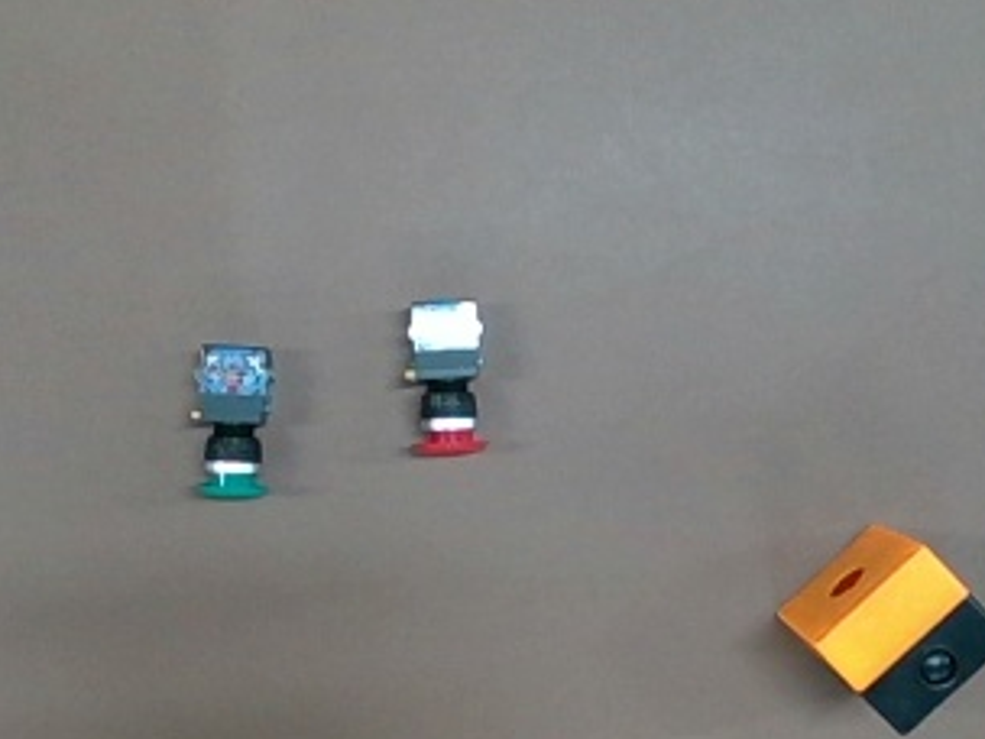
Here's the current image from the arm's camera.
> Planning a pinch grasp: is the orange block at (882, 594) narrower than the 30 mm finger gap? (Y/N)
N.
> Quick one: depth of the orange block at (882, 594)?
600 mm.
